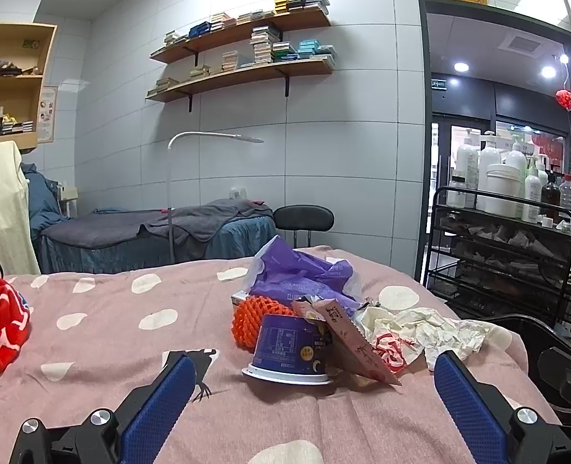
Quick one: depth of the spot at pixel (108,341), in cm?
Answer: It's roughly 37.0 centimetres from the lens.
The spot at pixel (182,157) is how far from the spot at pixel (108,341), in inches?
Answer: 67.2 inches or so.
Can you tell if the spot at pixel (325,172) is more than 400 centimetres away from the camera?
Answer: No.
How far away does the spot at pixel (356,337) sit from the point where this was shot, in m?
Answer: 0.230 metres from the camera.
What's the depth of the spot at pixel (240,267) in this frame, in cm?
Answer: It's about 61.7 centimetres away.
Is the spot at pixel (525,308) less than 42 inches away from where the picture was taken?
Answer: Yes.
